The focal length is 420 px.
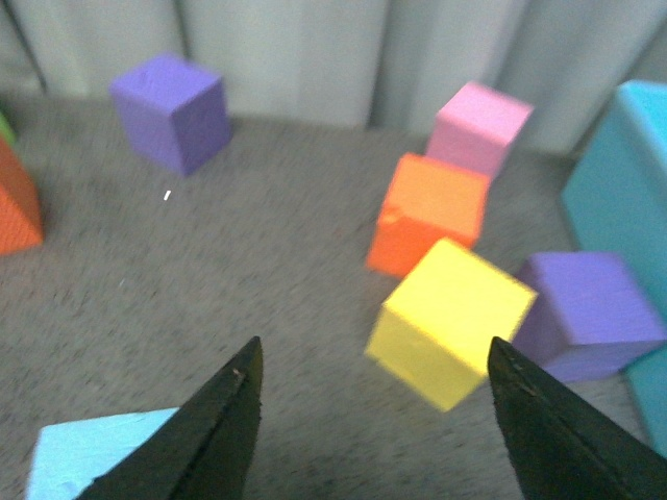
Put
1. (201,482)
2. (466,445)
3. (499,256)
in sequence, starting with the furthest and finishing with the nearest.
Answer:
1. (499,256)
2. (466,445)
3. (201,482)

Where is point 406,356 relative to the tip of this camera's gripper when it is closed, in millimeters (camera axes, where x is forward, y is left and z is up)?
(143, -35, -37)

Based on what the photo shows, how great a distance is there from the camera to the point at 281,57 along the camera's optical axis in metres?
0.357

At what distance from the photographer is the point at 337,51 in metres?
0.344

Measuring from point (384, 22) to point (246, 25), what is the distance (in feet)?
0.378

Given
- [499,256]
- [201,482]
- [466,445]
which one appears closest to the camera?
[201,482]

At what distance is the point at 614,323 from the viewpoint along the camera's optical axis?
0.237m

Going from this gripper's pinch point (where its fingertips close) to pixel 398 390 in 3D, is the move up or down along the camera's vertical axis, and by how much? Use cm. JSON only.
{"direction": "down", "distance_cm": 6.2}

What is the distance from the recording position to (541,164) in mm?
436

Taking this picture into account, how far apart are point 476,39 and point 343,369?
28.9 centimetres

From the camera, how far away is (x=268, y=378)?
269 mm

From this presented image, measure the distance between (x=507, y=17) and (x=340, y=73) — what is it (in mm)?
139

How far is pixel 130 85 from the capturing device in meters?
0.335

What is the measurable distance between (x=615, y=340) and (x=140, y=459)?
25.0cm

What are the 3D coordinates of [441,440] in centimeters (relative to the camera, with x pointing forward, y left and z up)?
(24.1, -6.3, -10.8)

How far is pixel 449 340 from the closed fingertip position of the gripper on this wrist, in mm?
127

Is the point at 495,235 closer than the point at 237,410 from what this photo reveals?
No

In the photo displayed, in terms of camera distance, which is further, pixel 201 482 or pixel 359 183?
pixel 359 183

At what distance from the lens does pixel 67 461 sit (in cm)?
19.1

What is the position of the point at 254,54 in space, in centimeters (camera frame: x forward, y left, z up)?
(36.2, 7.0, 17.6)

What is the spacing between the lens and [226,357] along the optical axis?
28.0cm

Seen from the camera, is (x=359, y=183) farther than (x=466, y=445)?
Yes

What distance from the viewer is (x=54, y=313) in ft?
0.979

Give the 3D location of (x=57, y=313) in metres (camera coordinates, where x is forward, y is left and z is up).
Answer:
(0.299, 0.201, -0.042)

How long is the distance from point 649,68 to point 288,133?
32.9 centimetres

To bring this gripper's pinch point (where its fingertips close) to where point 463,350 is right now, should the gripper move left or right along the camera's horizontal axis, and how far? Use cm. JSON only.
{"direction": "right", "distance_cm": 5.8}

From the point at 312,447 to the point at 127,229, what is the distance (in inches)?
9.23
